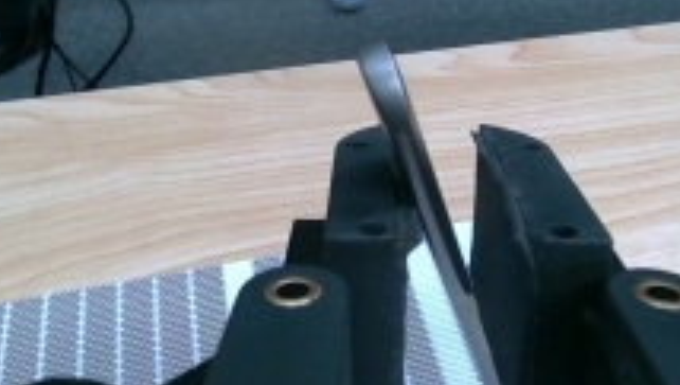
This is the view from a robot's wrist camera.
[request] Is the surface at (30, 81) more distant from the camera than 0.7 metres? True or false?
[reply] True.
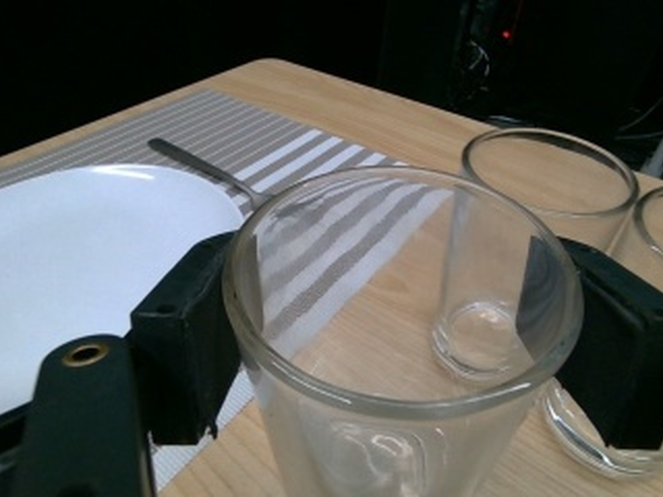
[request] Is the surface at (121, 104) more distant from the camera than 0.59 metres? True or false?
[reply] True.
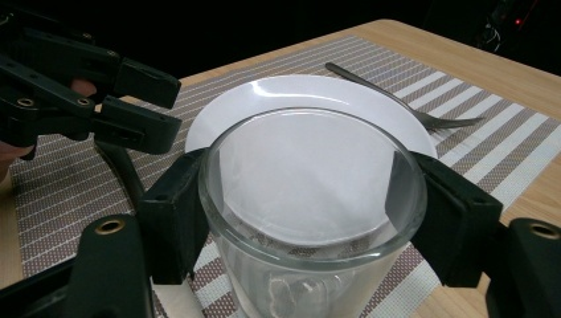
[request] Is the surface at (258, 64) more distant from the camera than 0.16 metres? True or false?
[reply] True.
